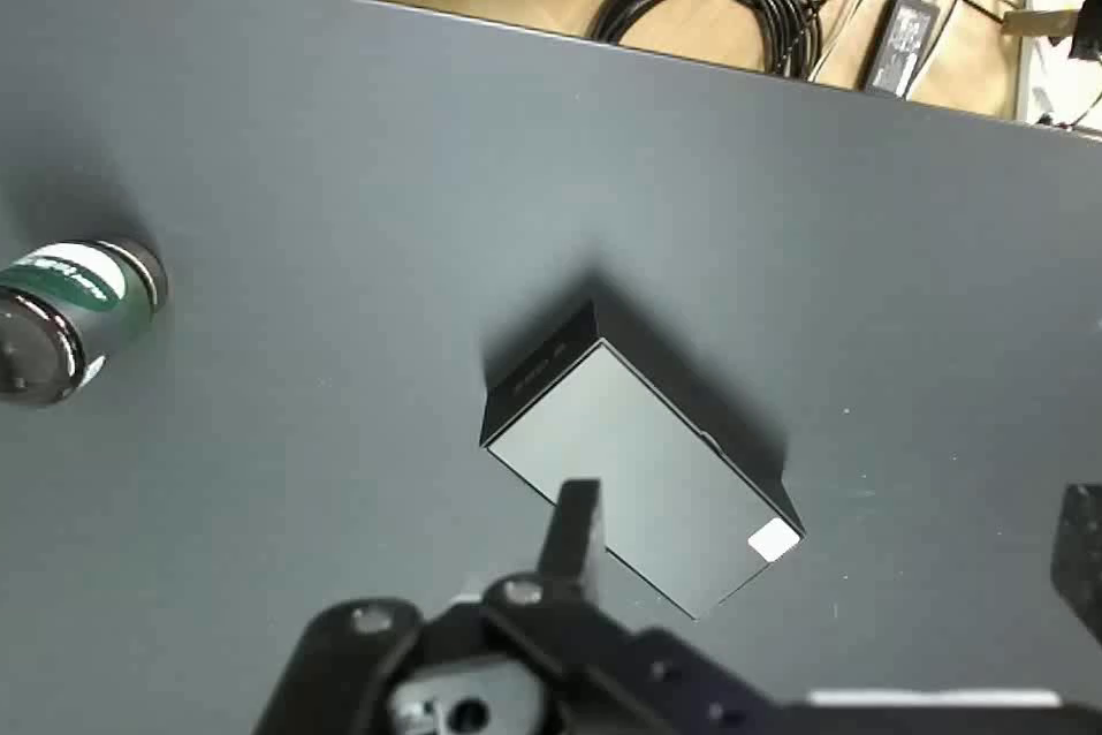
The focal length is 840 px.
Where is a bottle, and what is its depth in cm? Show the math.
Location: (63, 311)
Edge pixels: (21, 257), (89, 381)
Apparent size = sqrt((89 - 21)**2 + (381 - 257)**2) = 141 px
Physical size ~ 7.0 cm
Distance = focal length * physical size / apparent size = 840 * 7.0 / 141 = 41.7 cm
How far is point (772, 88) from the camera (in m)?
0.509
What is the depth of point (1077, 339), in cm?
61.7
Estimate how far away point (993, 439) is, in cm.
64.8
